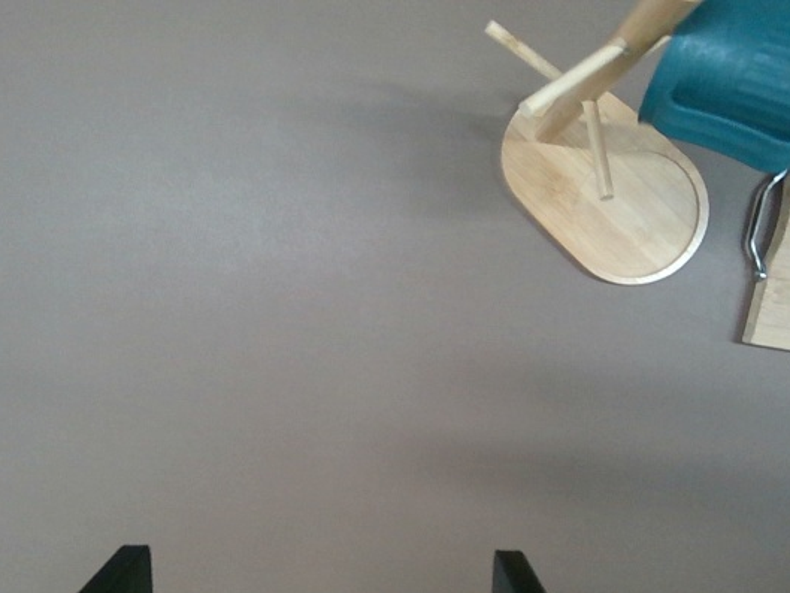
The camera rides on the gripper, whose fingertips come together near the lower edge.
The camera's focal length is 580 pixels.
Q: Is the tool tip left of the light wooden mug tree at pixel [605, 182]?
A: Yes
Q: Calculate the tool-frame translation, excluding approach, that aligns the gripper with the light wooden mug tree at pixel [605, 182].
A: 7.3in right / 6.7in up
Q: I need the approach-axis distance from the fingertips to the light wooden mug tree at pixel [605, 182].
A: 10.5in
